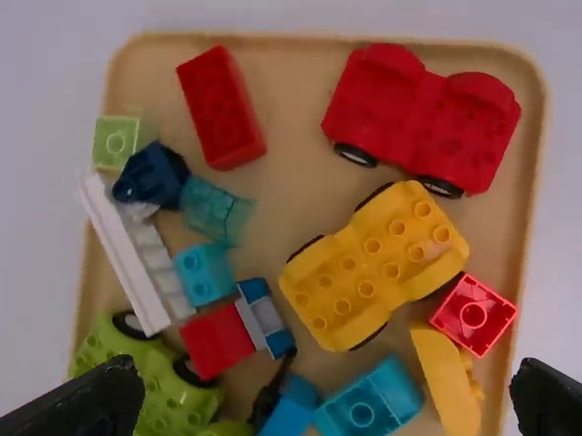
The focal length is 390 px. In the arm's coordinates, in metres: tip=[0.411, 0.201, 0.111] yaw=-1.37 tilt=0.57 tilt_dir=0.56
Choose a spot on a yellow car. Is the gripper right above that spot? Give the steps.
Yellow car: pixel (399, 250)
Where the gripper would land: (370, 322)
Gap right in the picture ~ 0.015 m
Gap up in the picture ~ 0.037 m
Picture right, in the arm's axes = (cos(yaw), sin(yaw)) = (cos(-1.37), sin(-1.37)) = (0.199, -0.980)
Picture up, in the arm's axes = (-sin(yaw), cos(yaw)) = (0.980, 0.199)
Move = gap right * picture right + gap up * picture up = 0.015 * (0.199, -0.980) + 0.037 * (0.980, 0.199) = (0.039, -0.007) m
Goal = tip + move = (0.411, 0.201) + (0.039, -0.007) = (0.450, 0.194) m
Length of the move = sqrt(0.039**2 + (-0.007)**2) = 0.040 m
Lined up (within 0.02 m)? 0.040 >= 0.02, so no
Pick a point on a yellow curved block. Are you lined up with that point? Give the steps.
Yellow curved block: pixel (456, 394)
Where the gripper would land: (370, 322)
Gap right in the picture ~ 0.041 m
Gap up in the picture ~ -0.034 m
Picture right, in the arm's axes = (cos(yaw), sin(yaw)) = (cos(-1.37), sin(-1.37)) = (0.199, -0.980)
Picture up, in the arm's axes = (-sin(yaw), cos(yaw)) = (0.980, 0.199)
Move = gap right * picture right + gap up * picture up = 0.041 * (0.199, -0.980) + (-0.034) * (0.980, 0.199) = (-0.025, -0.047) m
Goal = tip + move = (0.411, 0.201) + (-0.025, -0.047) = (0.386, 0.154) m
Length of the move = sqrt((-0.025)**2 + (-0.047)**2) = 0.053 m
Lined up (within 0.02 m)? 0.053 >= 0.02, so no
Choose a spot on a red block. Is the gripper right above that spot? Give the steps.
Red block: pixel (213, 86)
Where the gripper would land: (370, 322)
Gap right in the picture ~ -0.088 m
Gap up in the picture ~ 0.134 m
Picture right, in the arm's axes = (cos(yaw), sin(yaw)) = (cos(-1.37), sin(-1.37)) = (0.199, -0.980)
Picture up, in the arm's axes = (-sin(yaw), cos(yaw)) = (0.980, 0.199)
Move = gap right * picture right + gap up * picture up = -0.088 * (0.199, -0.980) + 0.134 * (0.980, 0.199) = (0.114, 0.113) m
Goal = tip + move = (0.411, 0.201) + (0.114, 0.113) = (0.525, 0.314) m
Length of the move = sqrt(0.114**2 + 0.113**2) = 0.161 m
Lined up (within 0.02 m)? 0.161 >= 0.02, so no
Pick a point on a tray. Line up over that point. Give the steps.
Tray: pixel (291, 73)
Where the gripper would land: (370, 322)
Gap right in the picture ~ -0.047 m
Gap up in the picture ~ 0.148 m
Picture right, in the arm's axes = (cos(yaw), sin(yaw)) = (cos(-1.37), sin(-1.37)) = (0.199, -0.980)
Picture up, in the arm's axes = (-sin(yaw), cos(yaw)) = (0.980, 0.199)
Move = gap right * picture right + gap up * picture up = -0.047 * (0.199, -0.980) + 0.148 * (0.980, 0.199) = (0.136, 0.076) m
Goal = tip + move = (0.411, 0.201) + (0.136, 0.076) = (0.547, 0.277) m
Length of the move = sqrt(0.136**2 + 0.076**2) = 0.156 m
Lined up already (within 0.02 m)? 0.156 >= 0.02, so no
